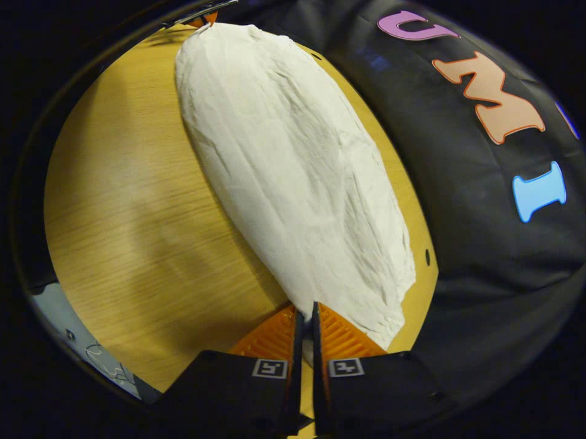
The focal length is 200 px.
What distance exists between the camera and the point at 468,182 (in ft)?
1.40

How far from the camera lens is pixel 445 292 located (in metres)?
0.60

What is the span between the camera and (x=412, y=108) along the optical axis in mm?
462

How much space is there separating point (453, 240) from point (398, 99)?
609 millimetres

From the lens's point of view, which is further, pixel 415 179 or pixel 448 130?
pixel 415 179

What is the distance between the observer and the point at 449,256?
0.56 metres

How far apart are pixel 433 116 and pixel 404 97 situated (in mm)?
127

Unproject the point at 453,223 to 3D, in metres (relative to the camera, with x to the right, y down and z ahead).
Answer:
(0.557, 0.011, 0.512)

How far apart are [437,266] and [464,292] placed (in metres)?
0.22

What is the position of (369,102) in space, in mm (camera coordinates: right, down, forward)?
(277, -504, 568)

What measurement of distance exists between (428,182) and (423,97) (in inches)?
13.57

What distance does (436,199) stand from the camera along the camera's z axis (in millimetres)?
535

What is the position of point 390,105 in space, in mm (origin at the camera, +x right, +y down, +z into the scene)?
(334, -464, 516)

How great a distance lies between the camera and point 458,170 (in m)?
0.44

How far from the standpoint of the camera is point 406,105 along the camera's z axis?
47.1 centimetres

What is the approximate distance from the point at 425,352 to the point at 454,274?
15.32 inches

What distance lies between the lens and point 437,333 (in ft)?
1.67

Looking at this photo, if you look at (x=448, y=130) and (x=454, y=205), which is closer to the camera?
(x=448, y=130)

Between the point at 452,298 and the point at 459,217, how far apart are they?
0.44 meters

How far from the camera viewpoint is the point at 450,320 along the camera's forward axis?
52.0 cm
